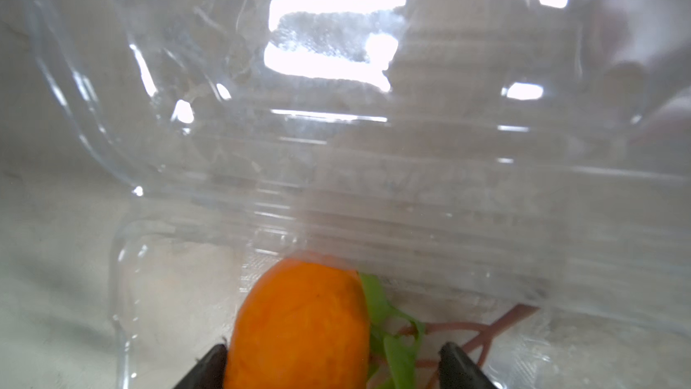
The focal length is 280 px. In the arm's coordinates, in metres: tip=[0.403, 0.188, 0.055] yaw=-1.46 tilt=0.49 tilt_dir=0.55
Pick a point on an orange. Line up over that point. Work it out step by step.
Orange: pixel (302, 383)
Where the gripper would land: (336, 365)
Gap right in the picture ≈ -0.004 m
Gap up in the picture ≈ 0.006 m (as if seen from straight overhead; perspective puts the point's pixel below the landing spot)
Picture right, in the arm's axes = (cos(yaw), sin(yaw)) = (cos(-1.46), sin(-1.46)) = (0.111, -0.994)
Picture up, in the arm's axes = (-sin(yaw), cos(yaw)) = (0.994, 0.111)
Move = gap right * picture right + gap up * picture up = -0.004 * (0.111, -0.994) + 0.006 * (0.994, 0.111) = (0.006, 0.005) m
New position = tip + move = (0.403, 0.188) + (0.006, 0.005) = (0.409, 0.193) m
Distance to move = sqrt(0.006^2 + 0.005^2) = 0.008 m
Lined up to begin with (within 0.02 m)? 0.008 < 0.02, so yes
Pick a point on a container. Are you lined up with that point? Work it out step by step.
Container: pixel (459, 127)
Where the gripper would land: (336, 365)
Gap right in the picture ≈ 0.044 m
Gap up in the picture ≈ 0.082 m
Picture right, in the arm's axes = (cos(yaw), sin(yaw)) = (cos(-1.46), sin(-1.46)) = (0.111, -0.994)
Picture up, in the arm's axes = (-sin(yaw), cos(yaw)) = (0.994, 0.111)
Move = gap right * picture right + gap up * picture up = 0.044 * (0.111, -0.994) + 0.082 * (0.994, 0.111) = (0.086, -0.035) m
New position = tip + move = (0.403, 0.188) + (0.086, -0.035) = (0.489, 0.153) m
Distance to move = sqrt(0.086^2 + (-0.035)^2) = 0.093 m
Lined up (within 0.02 m)? 0.093 >= 0.02, so no
